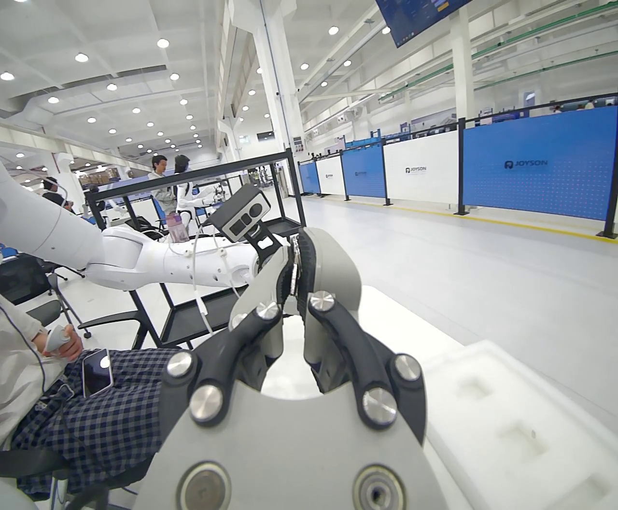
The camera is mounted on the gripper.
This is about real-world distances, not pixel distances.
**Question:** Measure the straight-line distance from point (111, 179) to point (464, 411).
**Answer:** It's about 23.5 ft.

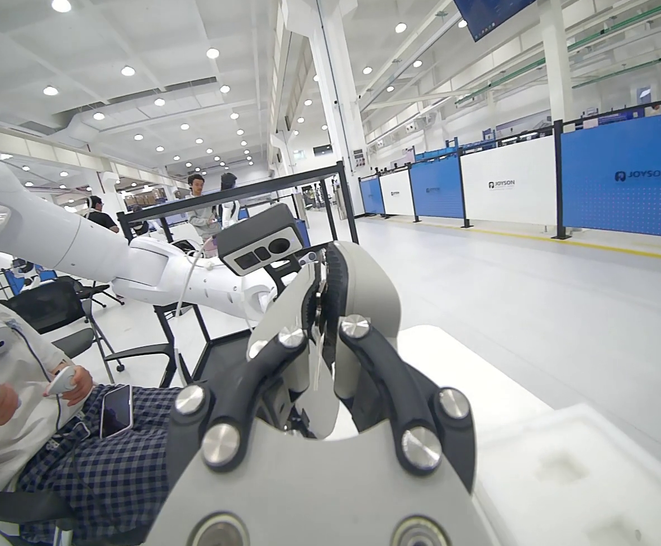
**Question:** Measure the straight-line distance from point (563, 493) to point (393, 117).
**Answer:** It's about 23.4 ft.

